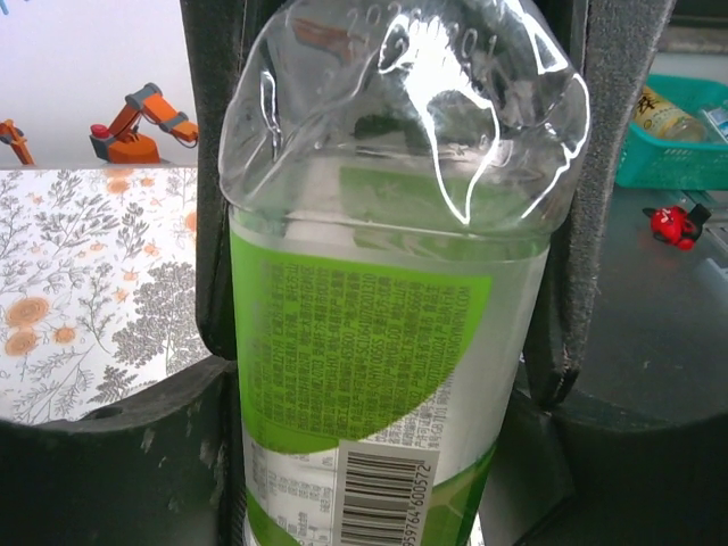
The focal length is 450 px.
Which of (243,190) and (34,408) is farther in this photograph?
(34,408)

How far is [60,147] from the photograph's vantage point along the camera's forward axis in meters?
0.69

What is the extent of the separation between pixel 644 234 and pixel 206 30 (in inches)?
28.97

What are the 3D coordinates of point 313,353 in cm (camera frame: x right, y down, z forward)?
(-0.7, 1.2, 6.8)

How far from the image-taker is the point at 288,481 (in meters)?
0.08

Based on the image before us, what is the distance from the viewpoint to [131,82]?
634 mm

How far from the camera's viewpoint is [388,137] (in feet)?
0.21

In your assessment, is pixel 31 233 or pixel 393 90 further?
pixel 31 233

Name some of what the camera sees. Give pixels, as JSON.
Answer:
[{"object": "green basket", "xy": [671, 167]}]

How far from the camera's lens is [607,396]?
1.553 ft

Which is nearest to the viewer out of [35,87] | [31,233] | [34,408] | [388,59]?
[388,59]

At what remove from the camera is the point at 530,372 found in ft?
0.27

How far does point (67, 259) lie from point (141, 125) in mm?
266

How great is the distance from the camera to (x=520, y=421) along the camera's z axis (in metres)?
0.07

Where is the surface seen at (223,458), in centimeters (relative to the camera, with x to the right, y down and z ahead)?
(-2.8, 3.8, 9.0)

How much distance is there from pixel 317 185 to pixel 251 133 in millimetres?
15

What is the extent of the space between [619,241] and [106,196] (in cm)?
72.5

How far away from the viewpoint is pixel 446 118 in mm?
65
